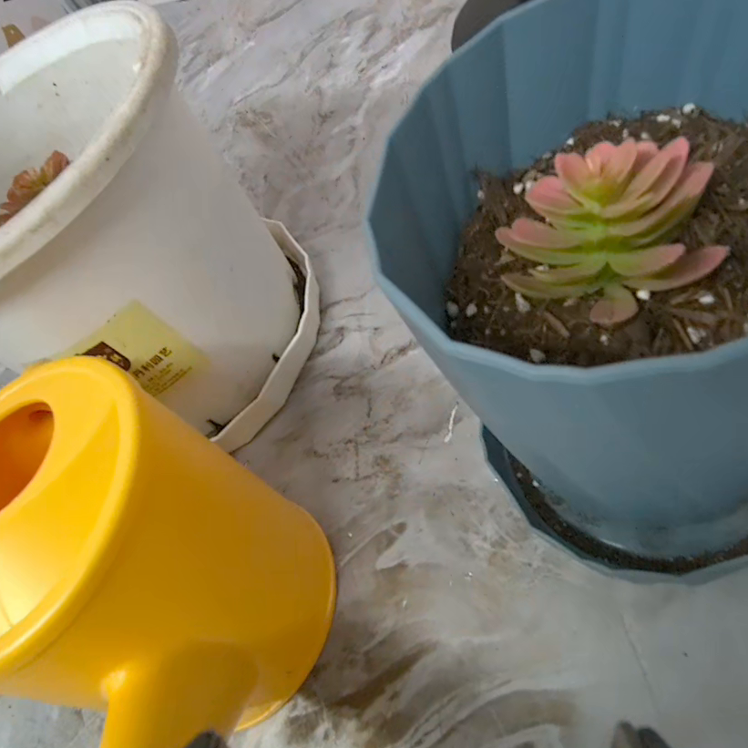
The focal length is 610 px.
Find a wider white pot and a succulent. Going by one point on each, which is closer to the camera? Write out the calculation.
Wider white pot: at (139, 269), depth ≈ 24.7 cm
Succulent: at (619, 197), depth ≈ 17.5 cm
Depths: 17.5 < 24.7
Answer: succulent
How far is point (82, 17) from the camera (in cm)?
29.0
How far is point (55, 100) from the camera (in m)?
0.316
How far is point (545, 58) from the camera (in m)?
0.200
